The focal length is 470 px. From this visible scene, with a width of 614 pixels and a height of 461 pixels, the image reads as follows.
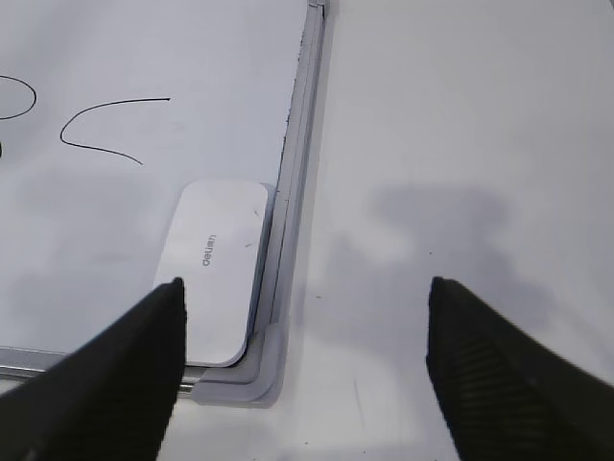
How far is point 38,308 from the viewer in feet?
1.04

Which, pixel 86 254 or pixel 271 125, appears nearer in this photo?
pixel 86 254

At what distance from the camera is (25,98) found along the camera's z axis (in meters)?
0.44

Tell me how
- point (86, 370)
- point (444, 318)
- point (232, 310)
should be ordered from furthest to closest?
point (232, 310) → point (444, 318) → point (86, 370)

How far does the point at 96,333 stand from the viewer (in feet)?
1.00

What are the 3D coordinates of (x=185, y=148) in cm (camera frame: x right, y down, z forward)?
(-10.4, -5.4, 39.8)

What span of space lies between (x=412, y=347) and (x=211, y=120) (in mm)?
253

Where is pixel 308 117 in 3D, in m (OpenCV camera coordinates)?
(-0.001, -0.084, 0.415)

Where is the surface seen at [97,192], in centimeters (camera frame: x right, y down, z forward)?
(-16.7, -1.6, 37.3)

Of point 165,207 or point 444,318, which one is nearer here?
point 444,318

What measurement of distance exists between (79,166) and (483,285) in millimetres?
328

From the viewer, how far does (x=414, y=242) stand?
1.156 ft

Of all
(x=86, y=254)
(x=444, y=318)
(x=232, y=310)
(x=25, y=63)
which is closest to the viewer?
(x=444, y=318)

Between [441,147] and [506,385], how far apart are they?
1.130 feet

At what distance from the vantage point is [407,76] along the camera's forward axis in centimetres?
45.6

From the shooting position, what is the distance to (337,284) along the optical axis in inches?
13.17

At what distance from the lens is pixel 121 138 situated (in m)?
0.41

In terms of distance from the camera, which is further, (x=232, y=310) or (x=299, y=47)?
(x=299, y=47)

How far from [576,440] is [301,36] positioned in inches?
18.74

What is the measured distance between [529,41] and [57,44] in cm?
47.9

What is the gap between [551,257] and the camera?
0.34 meters

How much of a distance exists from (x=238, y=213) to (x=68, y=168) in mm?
167

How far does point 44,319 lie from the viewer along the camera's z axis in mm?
311
